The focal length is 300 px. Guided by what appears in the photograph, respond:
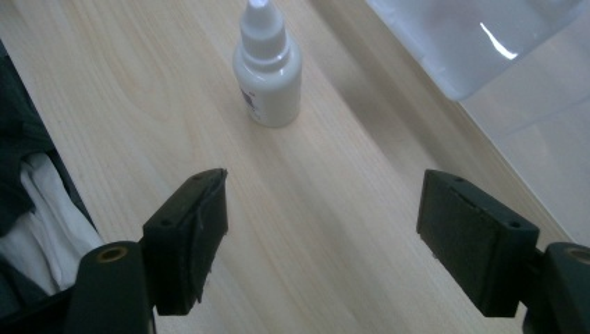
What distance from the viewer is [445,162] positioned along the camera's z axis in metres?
0.173

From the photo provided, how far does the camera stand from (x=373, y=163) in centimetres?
17.2

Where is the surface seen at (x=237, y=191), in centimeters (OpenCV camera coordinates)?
(-3.2, 1.4, 16.8)

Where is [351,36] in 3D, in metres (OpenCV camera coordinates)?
(0.035, -0.080, 0.186)

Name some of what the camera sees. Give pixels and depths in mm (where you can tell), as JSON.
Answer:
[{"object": "bottle", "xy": [269, 66], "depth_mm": 122}, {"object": "clear box", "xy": [479, 42]}]

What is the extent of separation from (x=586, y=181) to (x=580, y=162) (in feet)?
0.037

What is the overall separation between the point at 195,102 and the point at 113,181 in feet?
0.209

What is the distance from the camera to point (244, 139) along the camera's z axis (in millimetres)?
173

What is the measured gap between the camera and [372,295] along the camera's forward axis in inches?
6.24

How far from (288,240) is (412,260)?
0.221ft

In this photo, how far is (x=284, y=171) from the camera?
170 mm

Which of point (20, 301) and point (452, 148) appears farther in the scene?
point (20, 301)

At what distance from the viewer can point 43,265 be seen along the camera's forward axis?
0.232 metres

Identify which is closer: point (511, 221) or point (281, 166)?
point (511, 221)

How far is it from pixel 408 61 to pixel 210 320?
0.185m

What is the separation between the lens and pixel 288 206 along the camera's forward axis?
0.167 m

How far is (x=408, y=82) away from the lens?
0.182 metres

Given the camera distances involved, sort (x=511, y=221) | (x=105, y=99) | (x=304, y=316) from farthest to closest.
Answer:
(x=105, y=99)
(x=304, y=316)
(x=511, y=221)
